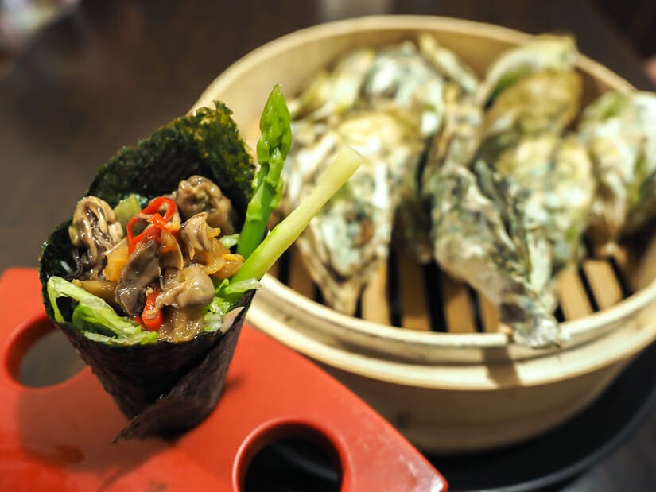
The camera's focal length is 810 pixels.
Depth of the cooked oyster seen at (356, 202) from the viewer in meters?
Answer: Roughly 0.413 meters from the viewpoint.
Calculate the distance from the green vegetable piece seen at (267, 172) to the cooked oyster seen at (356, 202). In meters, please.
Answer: Around 0.154 meters, point to point.
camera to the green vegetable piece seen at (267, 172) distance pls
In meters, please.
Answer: Around 0.263 meters.
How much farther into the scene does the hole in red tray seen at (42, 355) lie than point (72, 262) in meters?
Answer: That's about 0.159 meters.
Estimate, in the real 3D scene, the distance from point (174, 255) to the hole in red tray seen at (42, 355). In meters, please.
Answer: 0.203 meters
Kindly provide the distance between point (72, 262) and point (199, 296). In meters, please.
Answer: It comes to 0.051 meters.
